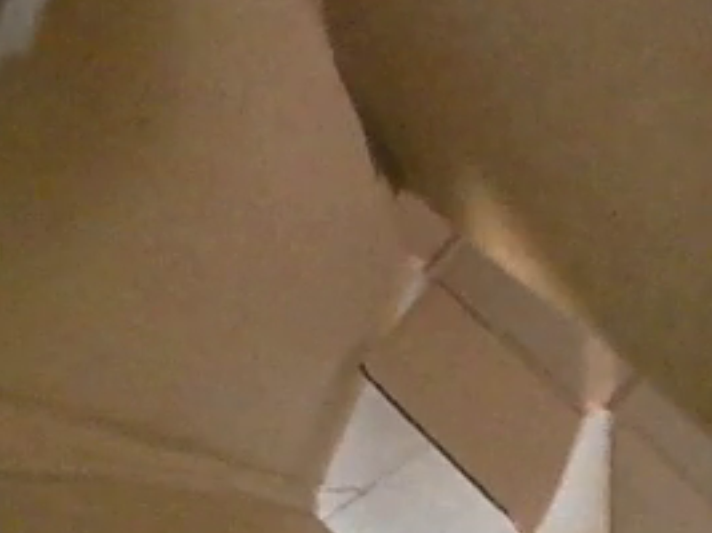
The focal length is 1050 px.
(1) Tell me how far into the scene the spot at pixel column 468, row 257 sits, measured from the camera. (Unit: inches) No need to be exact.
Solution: 7 inches.
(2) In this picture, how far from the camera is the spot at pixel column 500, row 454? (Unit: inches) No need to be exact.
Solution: 7 inches.
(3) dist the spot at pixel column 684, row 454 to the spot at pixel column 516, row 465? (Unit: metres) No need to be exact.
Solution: 0.03 metres.
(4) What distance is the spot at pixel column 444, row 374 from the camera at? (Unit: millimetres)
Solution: 184 millimetres.
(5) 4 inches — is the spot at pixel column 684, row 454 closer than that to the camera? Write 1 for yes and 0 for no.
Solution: 0
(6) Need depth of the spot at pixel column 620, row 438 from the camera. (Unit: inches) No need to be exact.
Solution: 7 inches.
